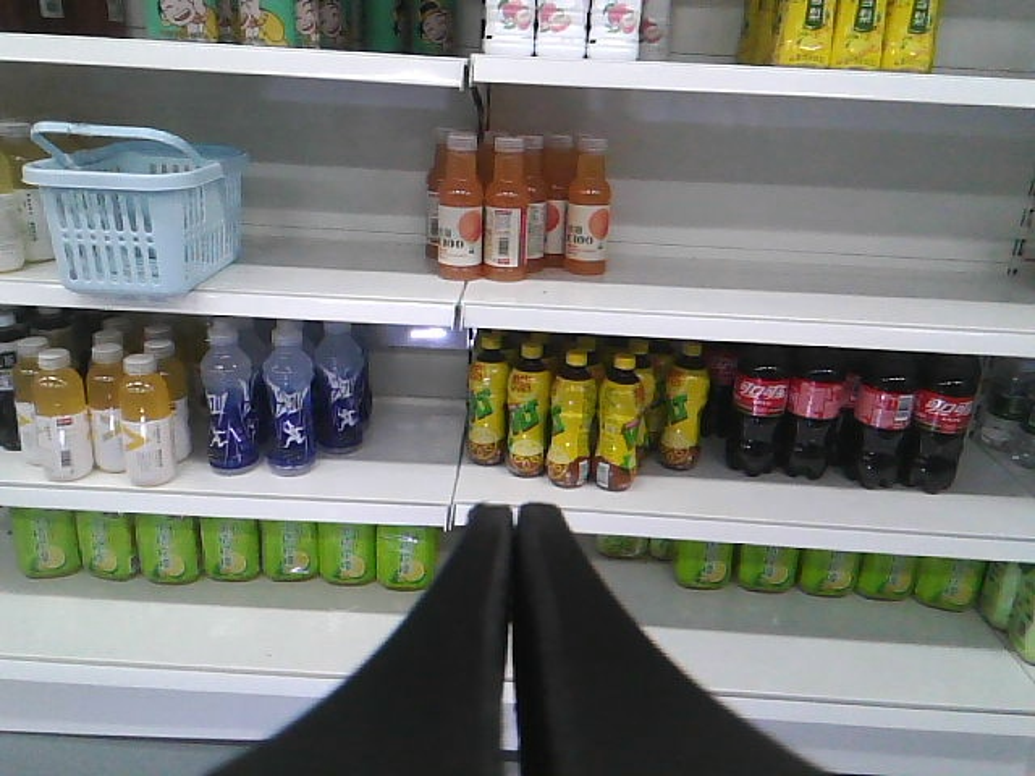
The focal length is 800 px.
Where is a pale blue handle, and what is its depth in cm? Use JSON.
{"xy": [44, 128], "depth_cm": 91.0}
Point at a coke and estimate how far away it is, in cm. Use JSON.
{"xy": [764, 371], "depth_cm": 103.3}
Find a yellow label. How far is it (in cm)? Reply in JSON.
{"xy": [911, 28], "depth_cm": 97.7}
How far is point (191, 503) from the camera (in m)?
1.136
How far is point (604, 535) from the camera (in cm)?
112.5
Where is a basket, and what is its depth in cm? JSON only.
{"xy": [141, 209], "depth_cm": 93.6}
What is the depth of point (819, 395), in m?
1.024
